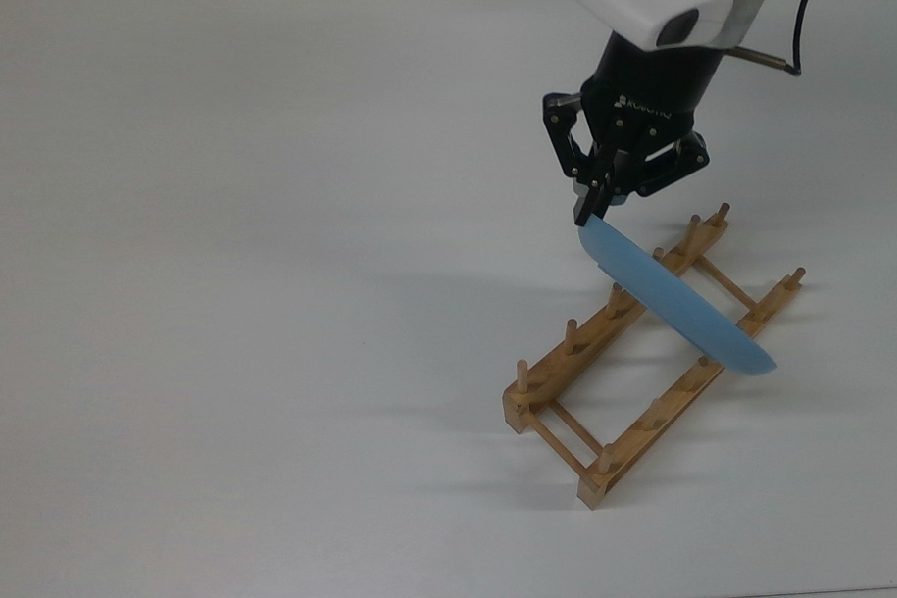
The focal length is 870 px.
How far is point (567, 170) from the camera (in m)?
0.630
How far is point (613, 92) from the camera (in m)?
0.592
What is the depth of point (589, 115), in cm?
60.3
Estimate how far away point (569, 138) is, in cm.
61.3
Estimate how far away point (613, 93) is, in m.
0.592
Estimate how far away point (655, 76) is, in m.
0.557
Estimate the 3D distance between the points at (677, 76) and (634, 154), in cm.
7.8
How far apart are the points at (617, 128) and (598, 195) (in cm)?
7.7
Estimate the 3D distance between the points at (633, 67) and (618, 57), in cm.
1.4
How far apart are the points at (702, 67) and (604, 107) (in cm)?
7.6
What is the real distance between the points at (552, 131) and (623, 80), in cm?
6.9
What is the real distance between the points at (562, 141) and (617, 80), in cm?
6.6
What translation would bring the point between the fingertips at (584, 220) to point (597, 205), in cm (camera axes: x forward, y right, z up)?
-1.9, 0.9, 1.1
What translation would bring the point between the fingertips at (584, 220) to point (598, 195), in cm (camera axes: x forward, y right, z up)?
-1.2, 1.0, 1.8
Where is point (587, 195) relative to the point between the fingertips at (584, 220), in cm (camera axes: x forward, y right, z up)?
-2.5, 0.2, 1.8
